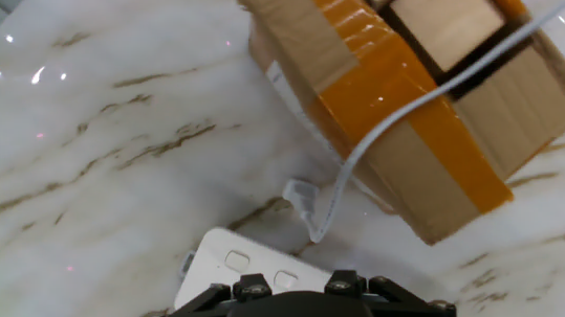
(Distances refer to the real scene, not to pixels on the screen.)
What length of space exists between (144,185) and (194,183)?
43 millimetres

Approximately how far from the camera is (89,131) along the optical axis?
419 mm

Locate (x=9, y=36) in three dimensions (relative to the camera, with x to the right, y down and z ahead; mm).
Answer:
(-236, -106, 422)

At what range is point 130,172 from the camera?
0.418 metres

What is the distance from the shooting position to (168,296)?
0.410 m

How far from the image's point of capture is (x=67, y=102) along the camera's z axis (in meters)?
0.420

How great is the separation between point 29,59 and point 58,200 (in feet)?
0.411

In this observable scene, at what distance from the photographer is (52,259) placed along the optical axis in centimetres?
40.7

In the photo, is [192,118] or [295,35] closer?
[295,35]

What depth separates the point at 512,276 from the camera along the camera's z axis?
430 mm

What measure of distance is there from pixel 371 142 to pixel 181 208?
0.203 meters

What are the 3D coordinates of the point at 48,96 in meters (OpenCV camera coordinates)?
(-0.201, -0.053, 0.419)

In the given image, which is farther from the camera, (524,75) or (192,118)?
(192,118)

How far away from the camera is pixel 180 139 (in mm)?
423

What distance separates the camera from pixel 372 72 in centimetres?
28.7

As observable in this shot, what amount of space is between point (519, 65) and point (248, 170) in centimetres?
23.2

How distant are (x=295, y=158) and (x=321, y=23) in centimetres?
15.9

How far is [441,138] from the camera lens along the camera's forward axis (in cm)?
28.0

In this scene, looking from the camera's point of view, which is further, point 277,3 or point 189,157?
point 189,157

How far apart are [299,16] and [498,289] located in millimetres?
311

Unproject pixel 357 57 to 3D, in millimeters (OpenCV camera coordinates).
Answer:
(46, -63, 289)
